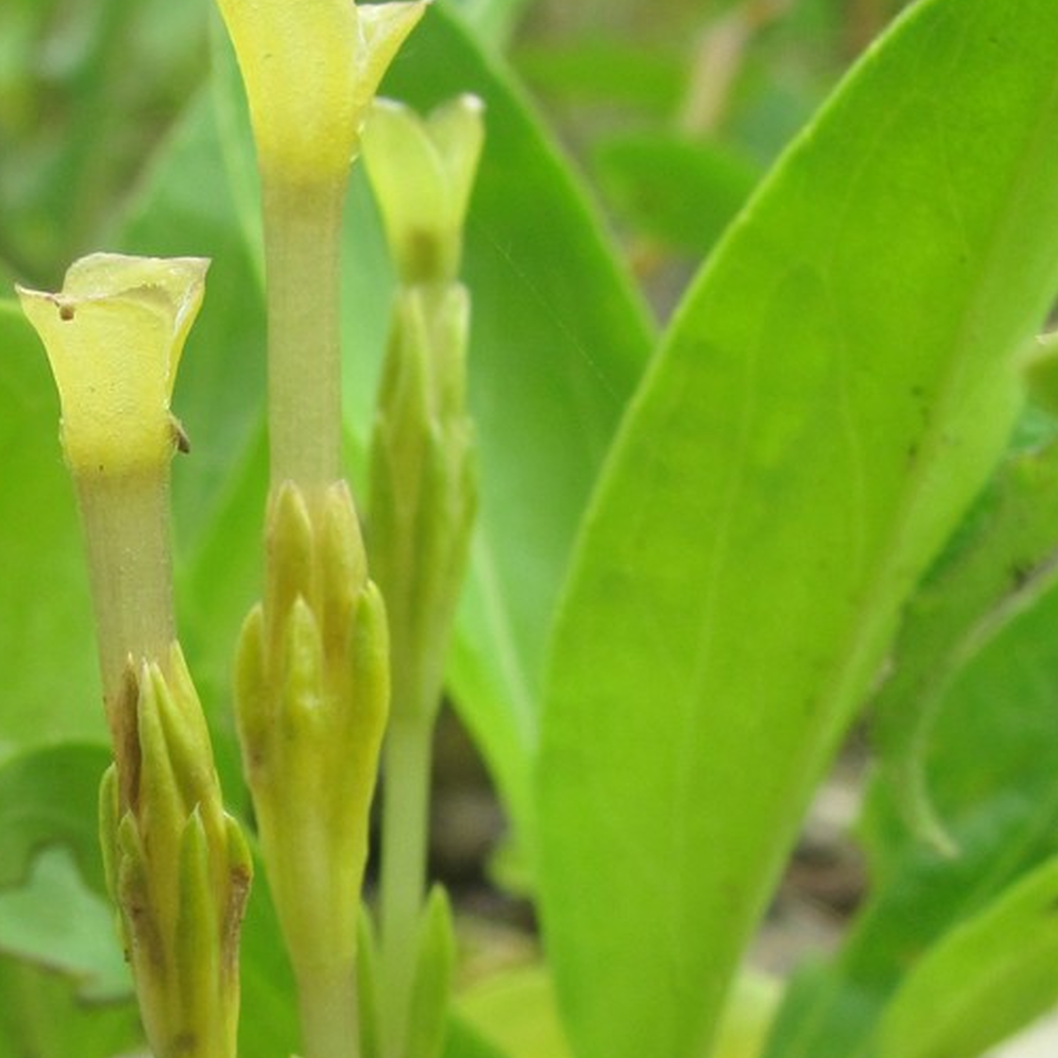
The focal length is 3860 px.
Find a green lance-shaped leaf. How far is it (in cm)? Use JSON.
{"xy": [807, 514], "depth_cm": 15.5}
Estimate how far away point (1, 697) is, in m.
0.171
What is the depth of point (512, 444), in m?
0.183
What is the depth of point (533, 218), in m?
0.177
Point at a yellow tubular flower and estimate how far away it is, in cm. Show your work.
Pixel: (123, 440)
Opposite edges: (117, 254), (117, 744)
Size in pixels = 744 − 254 = 490 px
Physical size ≈ 1.6 cm
Depth = focal length × physical size / size in pixels = 3860 × 1.6 / 490 = 12.6 cm
